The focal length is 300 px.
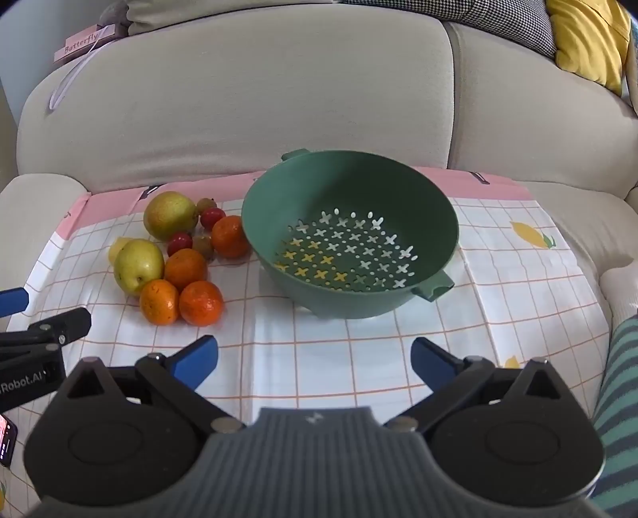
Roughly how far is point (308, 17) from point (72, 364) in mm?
585

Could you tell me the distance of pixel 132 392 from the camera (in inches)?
3.04

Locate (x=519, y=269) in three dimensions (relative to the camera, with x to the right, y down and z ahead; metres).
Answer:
(0.255, 0.001, 0.312)

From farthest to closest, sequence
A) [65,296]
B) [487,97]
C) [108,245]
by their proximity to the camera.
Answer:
[487,97]
[108,245]
[65,296]

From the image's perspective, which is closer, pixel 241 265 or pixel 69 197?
pixel 241 265

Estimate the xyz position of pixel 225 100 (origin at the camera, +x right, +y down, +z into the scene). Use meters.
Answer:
(-0.146, -0.270, 0.410)

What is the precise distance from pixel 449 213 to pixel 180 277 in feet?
0.876

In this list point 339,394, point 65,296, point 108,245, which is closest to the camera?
point 339,394

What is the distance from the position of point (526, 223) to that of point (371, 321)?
0.311 meters

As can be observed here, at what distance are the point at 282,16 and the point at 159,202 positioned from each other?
0.361m

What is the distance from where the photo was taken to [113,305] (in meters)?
0.281

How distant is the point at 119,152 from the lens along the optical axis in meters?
0.433

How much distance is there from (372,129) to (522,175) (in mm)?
346

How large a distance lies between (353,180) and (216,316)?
0.697 ft

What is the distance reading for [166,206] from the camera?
308 millimetres

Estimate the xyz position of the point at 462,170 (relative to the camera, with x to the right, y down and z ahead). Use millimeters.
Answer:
(280, -188, 501)

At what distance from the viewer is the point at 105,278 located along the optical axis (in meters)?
0.303

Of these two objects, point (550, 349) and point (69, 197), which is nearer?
point (550, 349)

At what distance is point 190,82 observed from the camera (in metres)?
0.387

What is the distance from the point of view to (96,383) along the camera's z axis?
7.0 centimetres

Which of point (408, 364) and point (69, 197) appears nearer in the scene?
point (408, 364)

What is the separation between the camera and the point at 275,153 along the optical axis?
46.6 centimetres

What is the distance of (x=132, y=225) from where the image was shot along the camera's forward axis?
36.8cm
